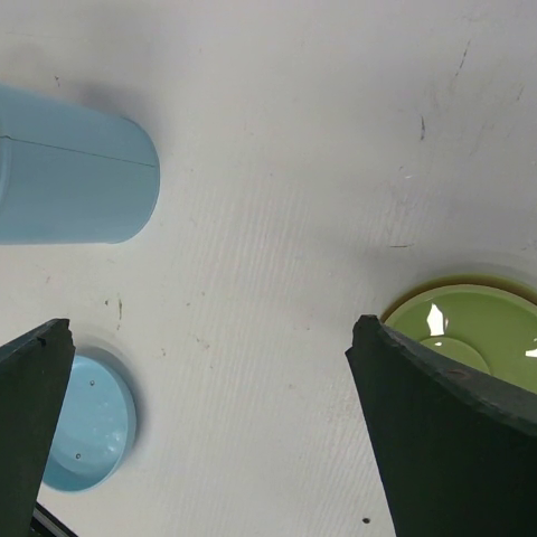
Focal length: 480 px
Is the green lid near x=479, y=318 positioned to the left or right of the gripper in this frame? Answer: right
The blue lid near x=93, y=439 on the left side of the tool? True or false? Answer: true
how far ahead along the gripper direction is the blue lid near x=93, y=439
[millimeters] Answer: 73 mm
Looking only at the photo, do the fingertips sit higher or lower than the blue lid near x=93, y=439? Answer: higher
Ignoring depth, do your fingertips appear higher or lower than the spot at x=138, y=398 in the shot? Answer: higher
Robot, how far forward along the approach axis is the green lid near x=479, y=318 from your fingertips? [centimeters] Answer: 6.3 cm
